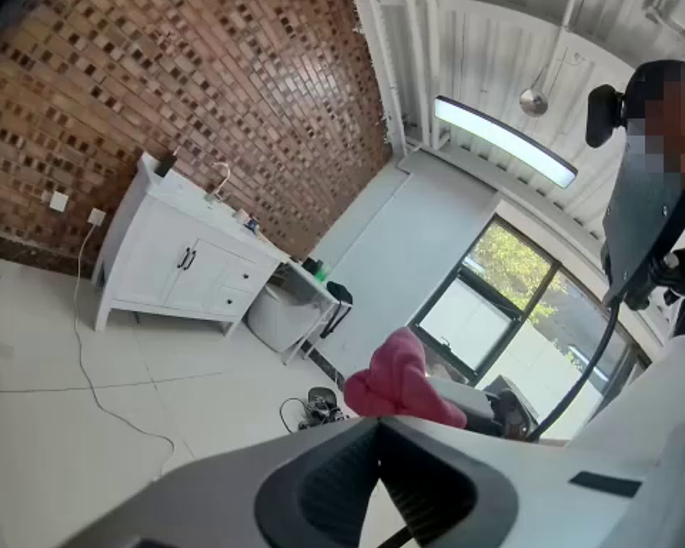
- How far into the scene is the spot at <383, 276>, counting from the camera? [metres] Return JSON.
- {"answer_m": 2.43}
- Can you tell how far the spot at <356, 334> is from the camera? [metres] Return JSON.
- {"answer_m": 2.39}
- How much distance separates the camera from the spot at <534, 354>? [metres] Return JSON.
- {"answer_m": 1.89}
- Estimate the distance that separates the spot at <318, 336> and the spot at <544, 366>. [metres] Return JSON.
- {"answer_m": 2.83}
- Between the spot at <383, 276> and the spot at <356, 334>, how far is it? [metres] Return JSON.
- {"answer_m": 0.74}
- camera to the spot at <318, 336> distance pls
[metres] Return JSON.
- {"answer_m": 2.29}
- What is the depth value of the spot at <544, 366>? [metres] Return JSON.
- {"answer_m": 1.80}
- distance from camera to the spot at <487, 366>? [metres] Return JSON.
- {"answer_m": 2.05}
